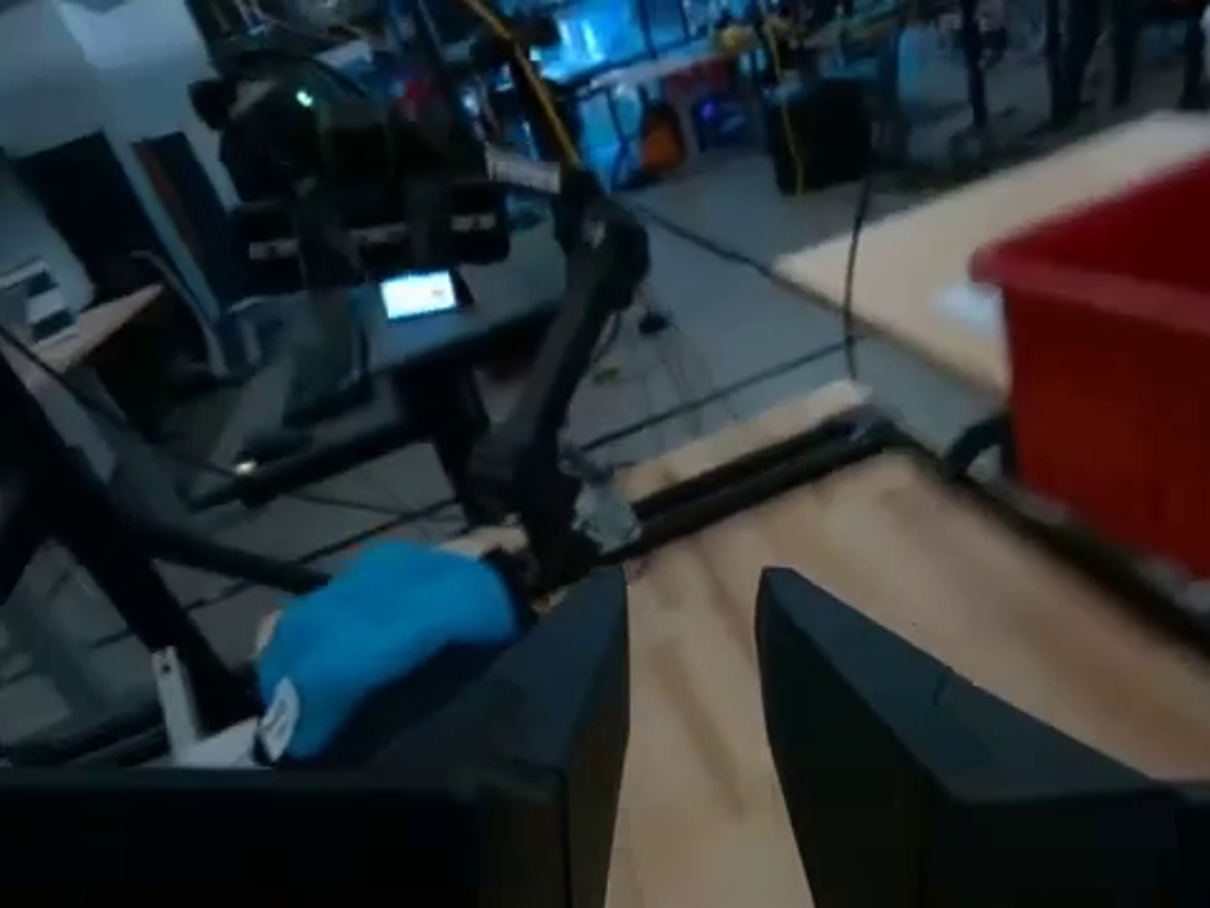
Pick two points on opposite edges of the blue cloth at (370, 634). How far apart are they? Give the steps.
Physical span: about 17.9 cm
Edges: (262, 699), (487, 565)
Span in pixels = sqrt((487 - 262)^2 + (699 - 565)^2) = 262 px
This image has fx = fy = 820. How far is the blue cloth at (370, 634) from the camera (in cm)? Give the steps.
Distance from the camera = focal length * physical span / span in pixels = 820 * 17.9 / 262 = 56.0 cm
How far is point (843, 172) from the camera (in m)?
4.812
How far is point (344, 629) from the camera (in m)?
0.552
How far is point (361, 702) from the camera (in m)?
0.532
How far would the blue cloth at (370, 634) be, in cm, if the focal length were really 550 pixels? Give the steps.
Distance from the camera = focal length * physical span / span in pixels = 550 * 17.9 / 262 = 37.6 cm
